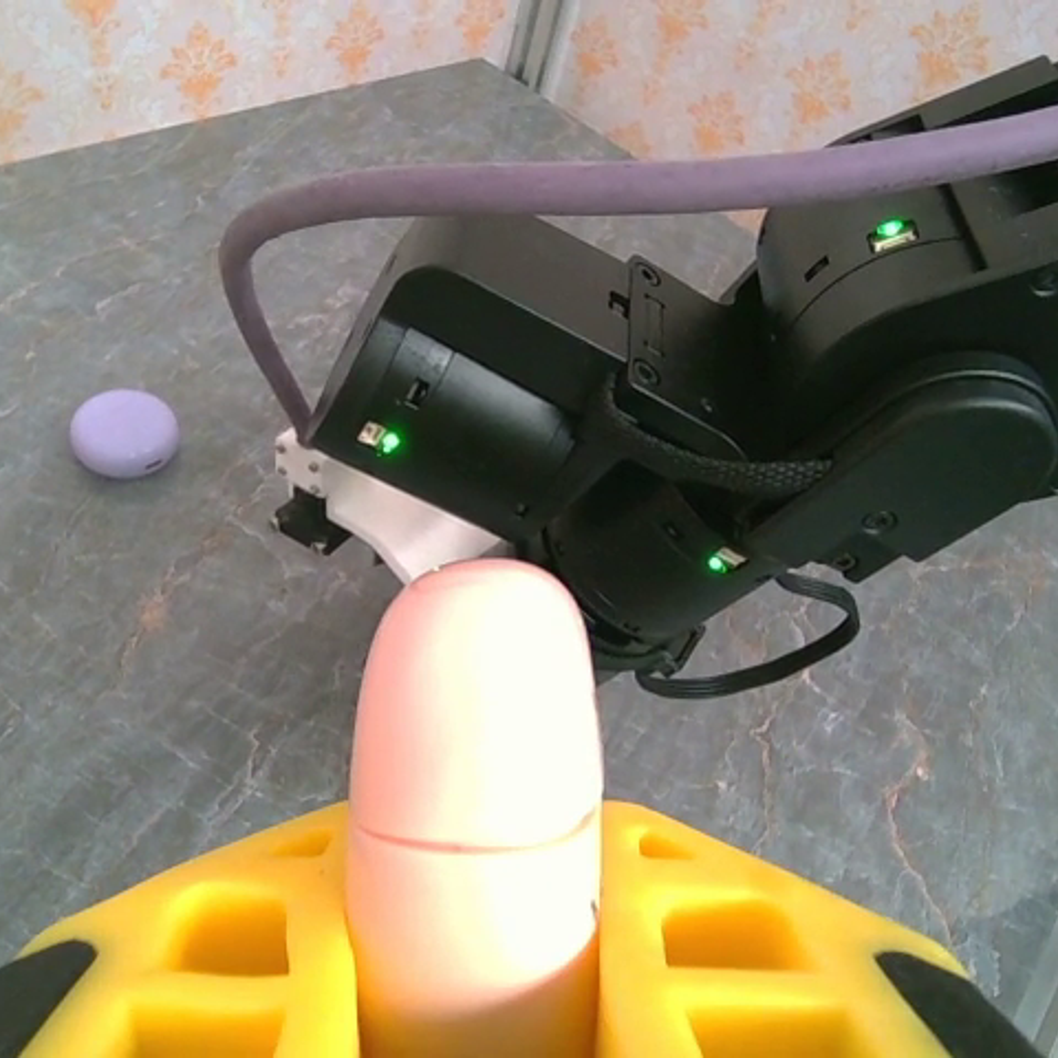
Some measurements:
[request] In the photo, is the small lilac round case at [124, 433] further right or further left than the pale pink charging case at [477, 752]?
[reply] Left.
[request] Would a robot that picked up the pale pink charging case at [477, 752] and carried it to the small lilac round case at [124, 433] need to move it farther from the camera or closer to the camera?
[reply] Farther.
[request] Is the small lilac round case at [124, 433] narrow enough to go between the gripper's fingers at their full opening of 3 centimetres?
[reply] Nope.
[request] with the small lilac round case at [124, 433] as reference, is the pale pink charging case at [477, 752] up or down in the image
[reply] Down.
